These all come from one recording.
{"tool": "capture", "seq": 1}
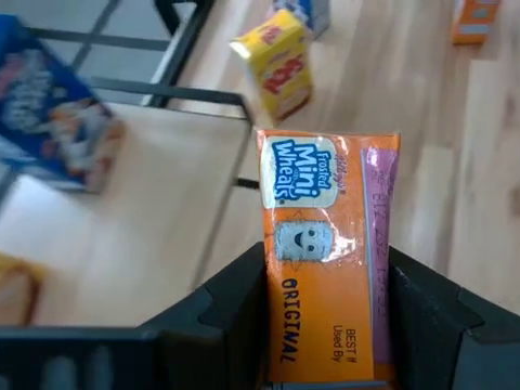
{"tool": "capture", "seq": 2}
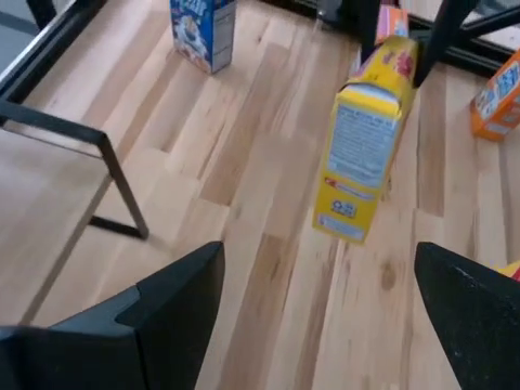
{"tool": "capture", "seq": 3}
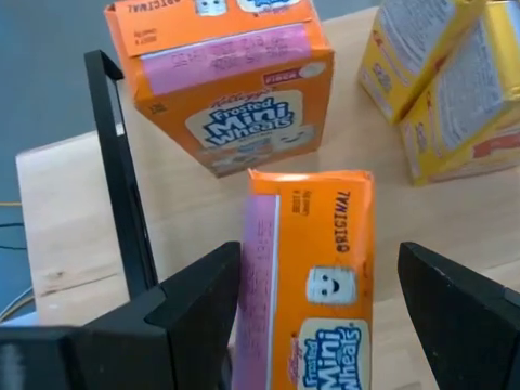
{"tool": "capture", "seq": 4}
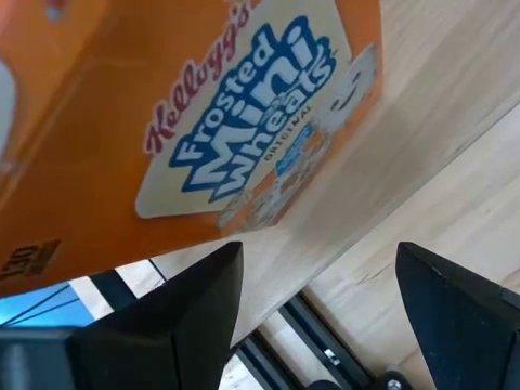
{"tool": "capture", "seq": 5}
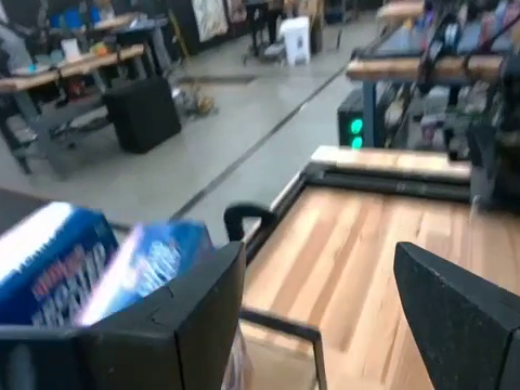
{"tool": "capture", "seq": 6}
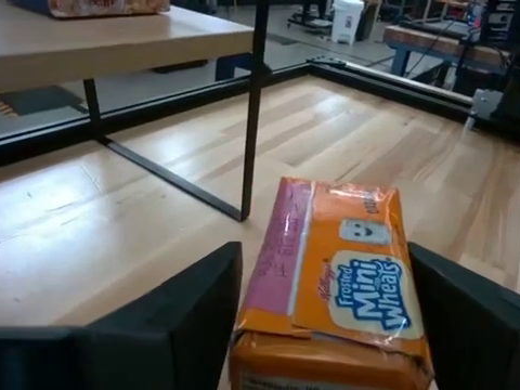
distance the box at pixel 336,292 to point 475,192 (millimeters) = 364
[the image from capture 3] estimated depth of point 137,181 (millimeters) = 244
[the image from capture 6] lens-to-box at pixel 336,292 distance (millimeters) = 78
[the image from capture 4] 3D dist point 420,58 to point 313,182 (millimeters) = 64
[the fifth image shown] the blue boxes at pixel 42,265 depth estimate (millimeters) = 181
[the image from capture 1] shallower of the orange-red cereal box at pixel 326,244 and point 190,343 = point 190,343
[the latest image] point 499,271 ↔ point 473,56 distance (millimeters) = 1430
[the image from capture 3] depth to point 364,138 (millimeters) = 229
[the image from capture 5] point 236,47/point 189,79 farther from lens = point 236,47
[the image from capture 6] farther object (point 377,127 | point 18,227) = point 377,127
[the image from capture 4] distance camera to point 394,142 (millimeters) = 136
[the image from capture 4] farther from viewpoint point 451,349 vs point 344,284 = point 344,284
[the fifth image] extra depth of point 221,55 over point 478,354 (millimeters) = 6802
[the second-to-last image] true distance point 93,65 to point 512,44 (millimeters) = 3157
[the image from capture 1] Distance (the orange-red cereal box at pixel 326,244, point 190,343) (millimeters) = 46
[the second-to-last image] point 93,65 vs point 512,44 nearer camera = point 512,44
